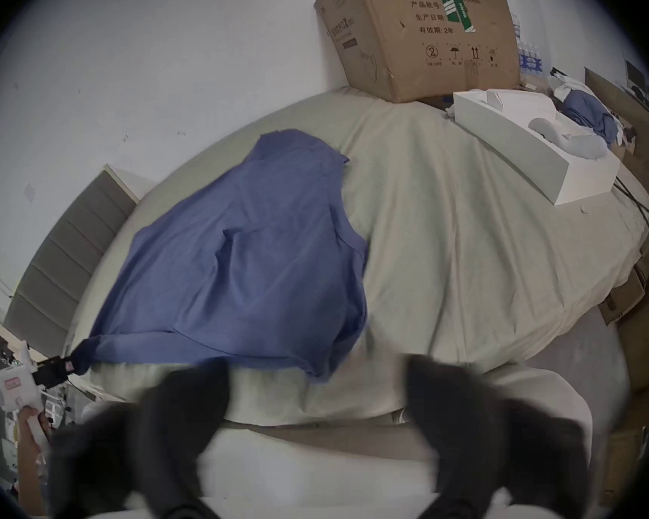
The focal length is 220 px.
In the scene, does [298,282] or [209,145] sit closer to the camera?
[298,282]

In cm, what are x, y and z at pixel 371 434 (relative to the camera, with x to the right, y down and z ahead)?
(3.5, 12.1, 11.7)

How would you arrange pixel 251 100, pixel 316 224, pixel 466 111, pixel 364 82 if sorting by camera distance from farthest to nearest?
1. pixel 251 100
2. pixel 364 82
3. pixel 466 111
4. pixel 316 224

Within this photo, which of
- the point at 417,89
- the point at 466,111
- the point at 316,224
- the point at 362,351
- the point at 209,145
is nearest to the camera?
the point at 362,351

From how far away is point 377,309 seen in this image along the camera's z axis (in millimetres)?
171

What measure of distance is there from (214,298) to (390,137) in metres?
0.385

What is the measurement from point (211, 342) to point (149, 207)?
0.894 meters

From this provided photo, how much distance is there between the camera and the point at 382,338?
15.4 cm

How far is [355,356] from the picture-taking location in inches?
6.04

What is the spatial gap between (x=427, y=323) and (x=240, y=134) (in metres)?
1.008

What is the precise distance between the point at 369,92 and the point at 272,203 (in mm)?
684

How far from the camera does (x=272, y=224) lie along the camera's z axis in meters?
0.279

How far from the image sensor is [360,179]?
0.939 ft

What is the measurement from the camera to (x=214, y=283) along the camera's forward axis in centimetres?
24.6

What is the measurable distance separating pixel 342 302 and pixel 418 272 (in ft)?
0.235

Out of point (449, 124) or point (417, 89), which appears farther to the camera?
point (417, 89)

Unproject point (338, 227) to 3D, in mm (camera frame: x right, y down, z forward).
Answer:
(15, -35, 235)

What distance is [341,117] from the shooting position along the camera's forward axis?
19.60 inches

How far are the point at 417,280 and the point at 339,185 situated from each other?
17.2 cm

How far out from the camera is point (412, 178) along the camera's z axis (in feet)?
0.842

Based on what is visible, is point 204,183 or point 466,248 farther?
point 204,183

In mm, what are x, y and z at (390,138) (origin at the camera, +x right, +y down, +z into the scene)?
(120, -218, 341)

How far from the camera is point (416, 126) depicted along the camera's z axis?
0.349 metres
